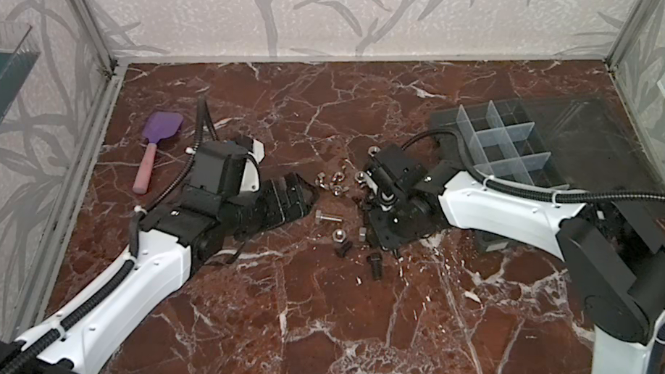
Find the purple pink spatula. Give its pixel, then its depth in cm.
(158, 126), 110.1 cm
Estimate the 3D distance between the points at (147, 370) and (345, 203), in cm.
42.2
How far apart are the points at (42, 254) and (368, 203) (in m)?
0.611
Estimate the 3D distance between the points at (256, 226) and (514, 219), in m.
0.350
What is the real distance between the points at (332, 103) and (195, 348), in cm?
54.7
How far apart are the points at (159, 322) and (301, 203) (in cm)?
33.9
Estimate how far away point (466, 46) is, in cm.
126.2
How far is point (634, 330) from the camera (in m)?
0.496
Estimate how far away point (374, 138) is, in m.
1.106
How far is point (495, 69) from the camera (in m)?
1.232
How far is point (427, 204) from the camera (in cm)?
68.8
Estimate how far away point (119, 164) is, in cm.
106.5
